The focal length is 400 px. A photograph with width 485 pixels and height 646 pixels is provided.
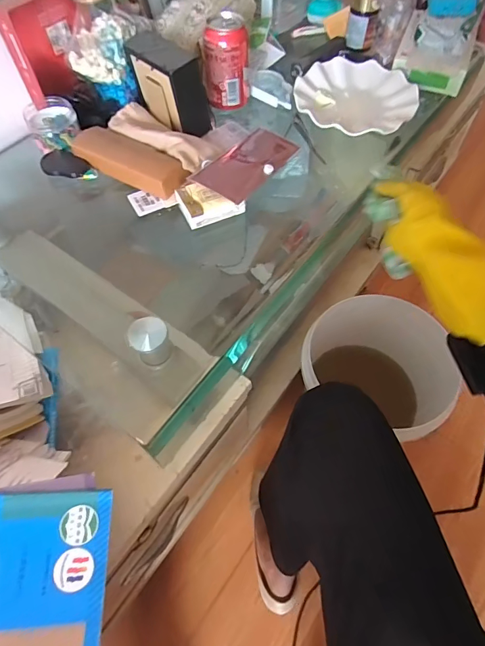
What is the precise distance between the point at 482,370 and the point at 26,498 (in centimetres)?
42.7

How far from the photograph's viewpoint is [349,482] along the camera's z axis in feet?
1.488

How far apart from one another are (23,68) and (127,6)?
0.603 feet

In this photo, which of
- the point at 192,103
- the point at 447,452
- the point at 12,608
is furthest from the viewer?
the point at 447,452

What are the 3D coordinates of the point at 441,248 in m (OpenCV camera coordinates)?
(0.204, -0.077, 0.413)

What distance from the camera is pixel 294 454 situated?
487 millimetres

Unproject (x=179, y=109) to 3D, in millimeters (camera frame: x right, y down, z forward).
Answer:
(-86, -292, 550)

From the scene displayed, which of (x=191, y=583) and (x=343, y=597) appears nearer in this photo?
(x=343, y=597)

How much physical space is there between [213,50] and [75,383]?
0.489m

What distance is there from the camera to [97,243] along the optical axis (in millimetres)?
788

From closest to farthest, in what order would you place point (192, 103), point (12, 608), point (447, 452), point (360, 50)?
point (12, 608) → point (192, 103) → point (360, 50) → point (447, 452)

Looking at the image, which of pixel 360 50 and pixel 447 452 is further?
pixel 447 452

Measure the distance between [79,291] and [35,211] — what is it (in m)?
0.241

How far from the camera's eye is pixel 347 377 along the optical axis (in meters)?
0.854

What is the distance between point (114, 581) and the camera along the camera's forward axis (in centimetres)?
56.2

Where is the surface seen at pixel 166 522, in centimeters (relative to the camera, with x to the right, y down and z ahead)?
(-11.1, 29.3, 58.8)

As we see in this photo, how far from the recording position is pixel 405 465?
1.510 feet

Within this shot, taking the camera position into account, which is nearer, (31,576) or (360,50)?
(31,576)

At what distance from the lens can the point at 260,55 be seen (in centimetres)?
68.9

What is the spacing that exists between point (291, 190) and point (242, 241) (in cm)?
17.3

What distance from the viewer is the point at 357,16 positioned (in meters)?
0.679

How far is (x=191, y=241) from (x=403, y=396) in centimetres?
53.8

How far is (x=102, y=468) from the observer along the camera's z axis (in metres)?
0.486
